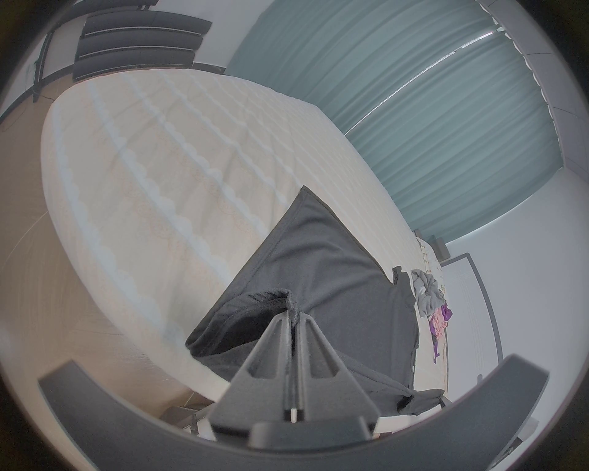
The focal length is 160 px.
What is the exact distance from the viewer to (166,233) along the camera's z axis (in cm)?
12.7

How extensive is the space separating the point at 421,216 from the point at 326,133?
4.994 feet

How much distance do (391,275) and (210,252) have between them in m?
0.514

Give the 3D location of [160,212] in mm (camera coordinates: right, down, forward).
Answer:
(-133, -23, 129)

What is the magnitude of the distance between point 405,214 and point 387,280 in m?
1.584

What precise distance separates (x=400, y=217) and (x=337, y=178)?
0.921m

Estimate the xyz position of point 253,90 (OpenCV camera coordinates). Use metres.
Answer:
(-0.139, -0.499, 0.419)

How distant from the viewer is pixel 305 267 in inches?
8.73

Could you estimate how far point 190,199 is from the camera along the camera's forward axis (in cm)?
15.5

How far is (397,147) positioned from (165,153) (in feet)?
5.616

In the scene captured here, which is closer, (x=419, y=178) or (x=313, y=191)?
(x=313, y=191)

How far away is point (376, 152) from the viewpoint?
131.9cm

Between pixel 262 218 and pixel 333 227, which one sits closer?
pixel 262 218

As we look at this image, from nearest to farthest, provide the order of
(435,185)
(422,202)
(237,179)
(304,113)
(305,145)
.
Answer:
(237,179) < (305,145) < (304,113) < (435,185) < (422,202)

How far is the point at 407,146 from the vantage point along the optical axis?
1.162 meters

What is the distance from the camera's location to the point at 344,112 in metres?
1.211

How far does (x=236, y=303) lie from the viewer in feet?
0.412

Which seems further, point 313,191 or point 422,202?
point 422,202

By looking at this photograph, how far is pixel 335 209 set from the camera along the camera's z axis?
1.202 ft

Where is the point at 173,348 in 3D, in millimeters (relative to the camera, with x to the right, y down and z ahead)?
(-103, 97, 97)

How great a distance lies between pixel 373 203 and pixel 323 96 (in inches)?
50.72

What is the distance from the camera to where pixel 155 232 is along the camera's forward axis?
0.394ft

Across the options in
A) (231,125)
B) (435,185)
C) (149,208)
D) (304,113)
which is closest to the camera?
(149,208)
